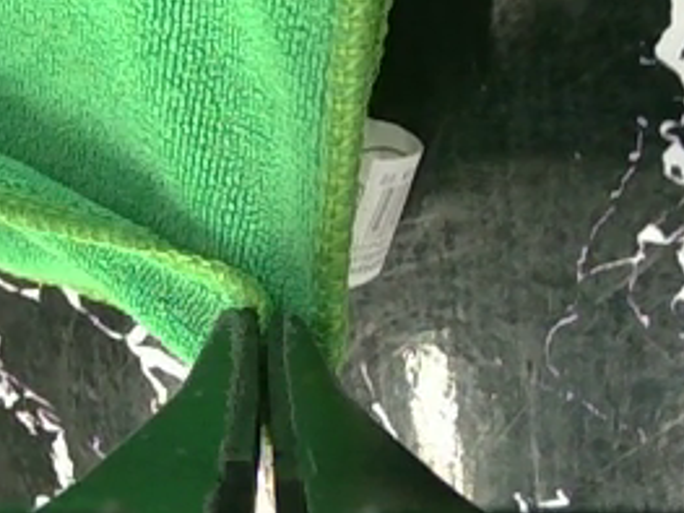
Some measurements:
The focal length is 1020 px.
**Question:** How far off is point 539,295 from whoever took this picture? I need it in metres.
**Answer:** The camera is 0.17 m from point 539,295.

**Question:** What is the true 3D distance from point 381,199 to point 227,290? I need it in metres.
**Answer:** Just about 0.03 m.

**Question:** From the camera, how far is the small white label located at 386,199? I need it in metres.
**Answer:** Roughly 0.16 m from the viewpoint.

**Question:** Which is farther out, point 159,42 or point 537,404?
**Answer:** My answer is point 537,404.

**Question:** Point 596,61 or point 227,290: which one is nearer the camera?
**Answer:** point 596,61

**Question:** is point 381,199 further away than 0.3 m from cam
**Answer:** No.

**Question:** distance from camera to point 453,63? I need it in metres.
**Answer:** Roughly 0.15 m.

